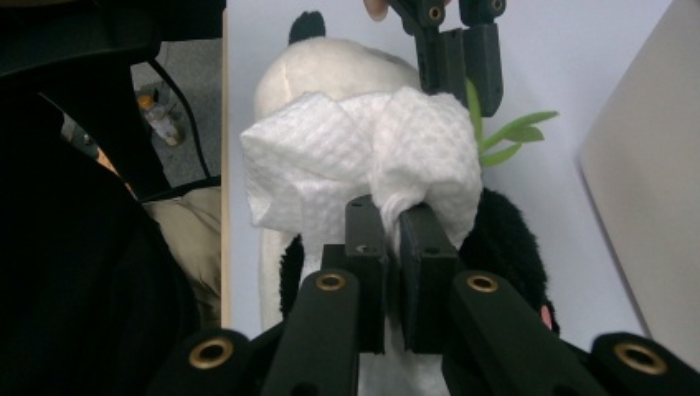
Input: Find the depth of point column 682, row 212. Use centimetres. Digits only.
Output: 18.6
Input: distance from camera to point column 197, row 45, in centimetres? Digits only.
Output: 153.7
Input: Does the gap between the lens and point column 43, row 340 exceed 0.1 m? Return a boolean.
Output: True
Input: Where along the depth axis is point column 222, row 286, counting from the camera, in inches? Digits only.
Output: 10.9
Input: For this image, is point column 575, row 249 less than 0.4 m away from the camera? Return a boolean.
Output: True
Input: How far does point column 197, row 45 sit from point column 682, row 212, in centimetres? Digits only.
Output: 171.9
